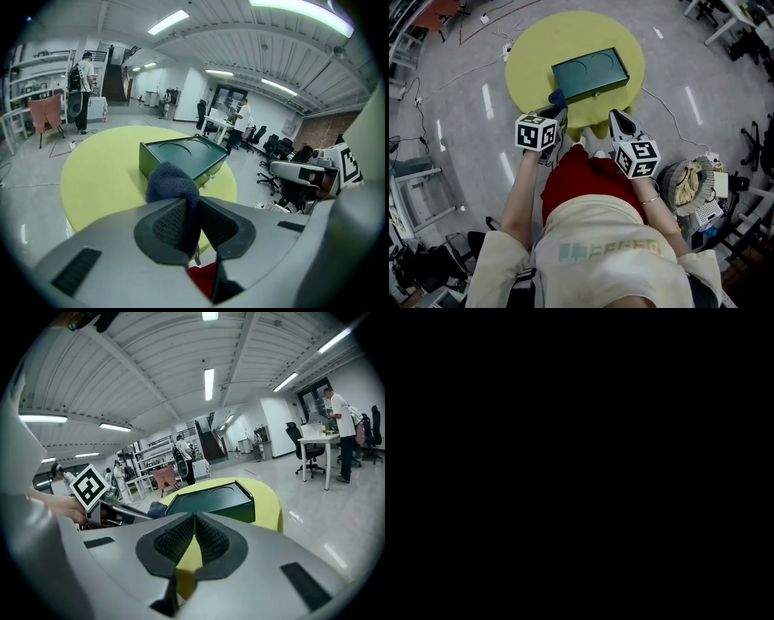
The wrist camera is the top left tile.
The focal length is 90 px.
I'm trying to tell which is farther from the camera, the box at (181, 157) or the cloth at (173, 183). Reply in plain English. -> Out of the box at (181, 157) and the cloth at (173, 183), the one further from the camera is the box.
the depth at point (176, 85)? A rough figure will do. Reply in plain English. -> The distance between the lens and point (176, 85) is 340 cm.
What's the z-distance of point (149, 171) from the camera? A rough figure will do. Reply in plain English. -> From the viewpoint of this photo, point (149, 171) is 20 cm away.
